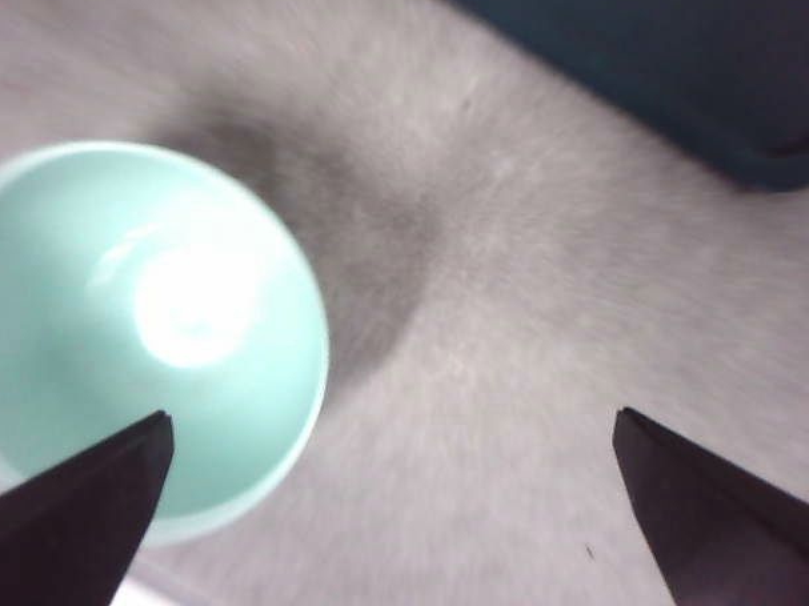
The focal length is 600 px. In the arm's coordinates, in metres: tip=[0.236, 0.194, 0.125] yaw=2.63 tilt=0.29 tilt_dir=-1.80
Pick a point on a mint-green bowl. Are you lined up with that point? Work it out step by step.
Mint-green bowl: pixel (129, 340)
Where the gripper would land: (416, 337)
Gap right in the picture ≈ -0.106 m
Gap up in the picture ≈ -0.002 m
Picture right, in the arm's axes = (cos(yaw), sin(yaw)) = (cos(2.63), sin(2.63)) = (-0.872, 0.490)
Picture up, in the arm's axes = (-sin(yaw), cos(yaw)) = (-0.490, -0.872)
Move = gap right × picture right + gap up × picture up = -0.106 × (-0.872, 0.490) + (-0.002) × (-0.490, -0.872) = (0.093, -0.050) m
Goal = tip + move = (0.236, 0.194) + (0.093, -0.050) = (0.329, 0.144) m
Distance to move = √(0.093² + (-0.050)²) = 0.106 m
Lined up (within 0.02 m)? 0.106 ≥ 0.02, so no
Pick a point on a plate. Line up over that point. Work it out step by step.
Plate: pixel (649, 45)
Where the gripper would land: (416, 337)
Gap right in the picture ≈ 0.076 m
Gap up in the picture ≈ 0.103 m
Picture right, in the arm's axes = (cos(yaw), sin(yaw)) = (cos(2.63), sin(2.63)) = (-0.872, 0.490)
Picture up, in the arm's axes = (-sin(yaw), cos(yaw)) = (-0.490, -0.872)
Move = gap right × picture right + gap up × picture up = 0.076 × (-0.872, 0.490) + 0.103 × (-0.490, -0.872) = (-0.117, -0.053) m
Goal = tip + move = (0.236, 0.194) + (-0.117, -0.053) = (0.119, 0.141) m
Distance to move = √((-0.117)² + (-0.053)²) = 0.128 m
Lined up before moving (within 0.02 m)? 0.128 ≥ 0.02, so no
